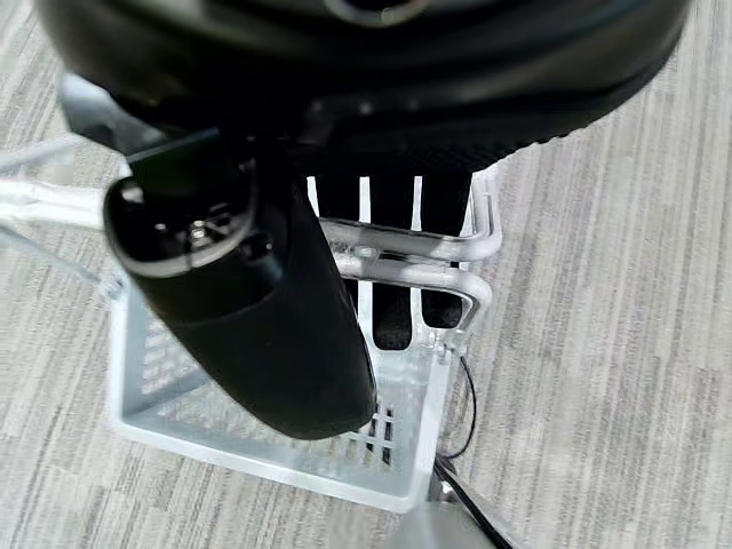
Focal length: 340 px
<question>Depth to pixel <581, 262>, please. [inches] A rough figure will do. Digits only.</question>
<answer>25</answer>
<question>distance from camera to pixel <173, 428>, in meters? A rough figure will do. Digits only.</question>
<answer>0.30</answer>
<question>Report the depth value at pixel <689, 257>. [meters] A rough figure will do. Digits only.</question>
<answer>0.63</answer>
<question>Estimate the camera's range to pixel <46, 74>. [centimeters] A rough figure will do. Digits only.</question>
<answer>83</answer>
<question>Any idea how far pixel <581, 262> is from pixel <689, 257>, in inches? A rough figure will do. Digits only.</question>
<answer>8</answer>
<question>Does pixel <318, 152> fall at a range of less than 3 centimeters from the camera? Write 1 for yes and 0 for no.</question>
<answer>0</answer>
